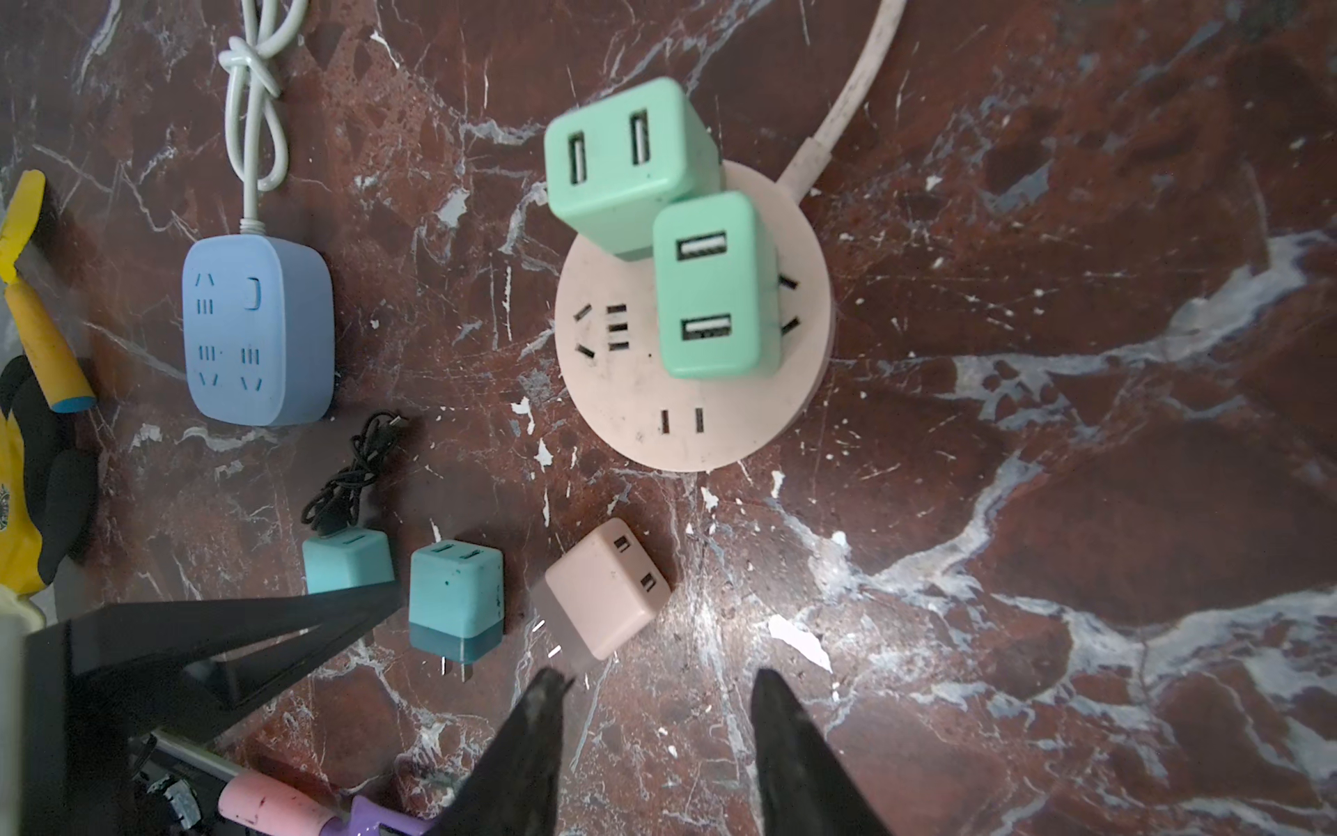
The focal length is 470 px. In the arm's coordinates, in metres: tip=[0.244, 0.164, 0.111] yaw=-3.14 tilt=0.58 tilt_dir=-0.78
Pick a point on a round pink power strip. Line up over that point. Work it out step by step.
Round pink power strip: at (695, 434)
Spot straight below the gripper: (754, 538)
Gap right in the picture ≈ -0.015 m
Gap up in the picture ≈ 0.041 m
Picture right, in the arm's axes = (cos(yaw), sin(yaw)) = (cos(-3.14), sin(-3.14)) = (-1.000, -0.002)
Picture up, in the arm's axes = (-sin(yaw), cos(yaw)) = (0.002, -1.000)
Move = gap right × picture right + gap up × picture up = -0.015 × (-1.000, -0.002) + 0.041 × (0.002, -1.000) = (0.015, -0.041) m
Target = tip + move = (0.244, 0.164) + (0.015, -0.041) = (0.259, 0.123) m
Distance to move = √(0.015² + (-0.041)²) = 0.044 m
Lined up before moving (within 0.02 m)? 0.044 ≥ 0.02, so no
